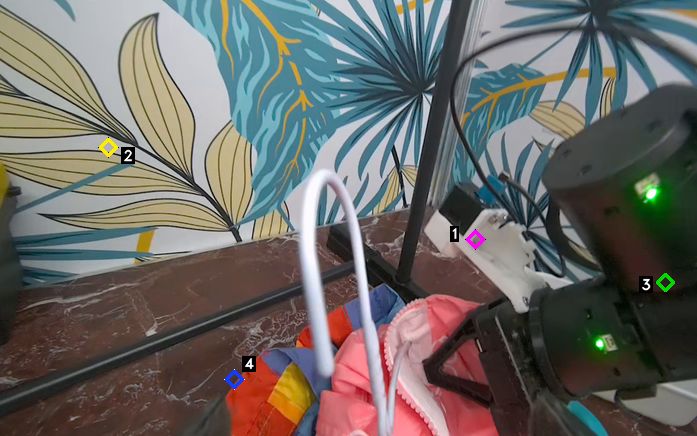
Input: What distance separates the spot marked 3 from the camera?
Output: Around 13.0 cm.
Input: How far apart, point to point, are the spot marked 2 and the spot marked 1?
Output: That's roughly 54.2 cm.
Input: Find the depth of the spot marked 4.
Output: About 40.4 cm from the camera.
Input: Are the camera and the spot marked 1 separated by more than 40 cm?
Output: No
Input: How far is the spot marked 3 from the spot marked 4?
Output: Just about 41.0 cm.
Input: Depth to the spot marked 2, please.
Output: The depth is 52.5 cm.
